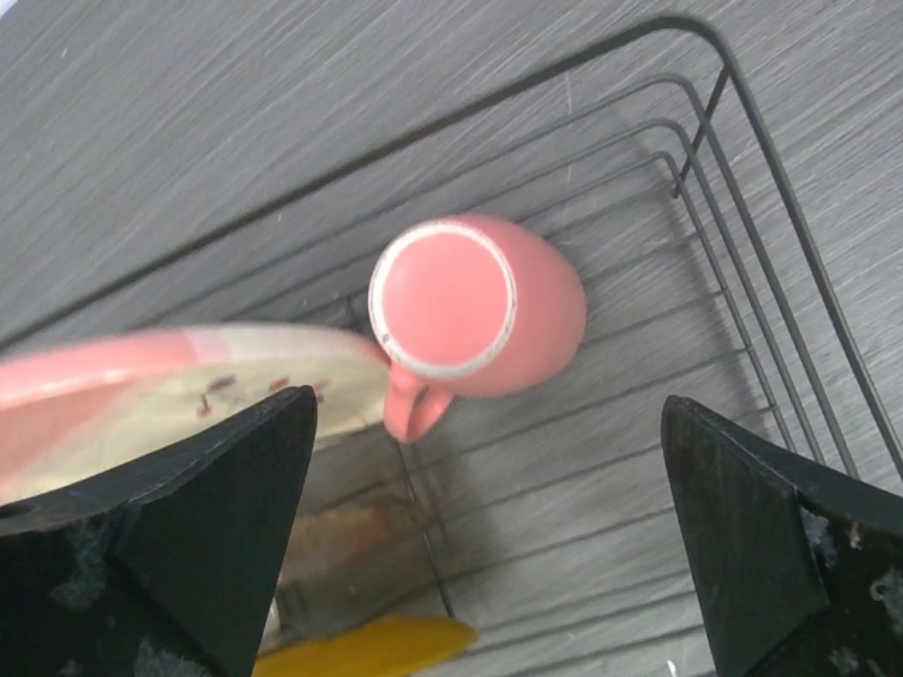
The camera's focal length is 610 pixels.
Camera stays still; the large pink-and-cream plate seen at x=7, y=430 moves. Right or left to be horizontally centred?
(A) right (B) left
A
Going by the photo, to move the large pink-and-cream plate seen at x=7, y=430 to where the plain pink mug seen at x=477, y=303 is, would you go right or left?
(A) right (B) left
A
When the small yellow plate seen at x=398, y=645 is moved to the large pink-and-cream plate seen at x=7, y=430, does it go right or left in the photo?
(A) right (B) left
B
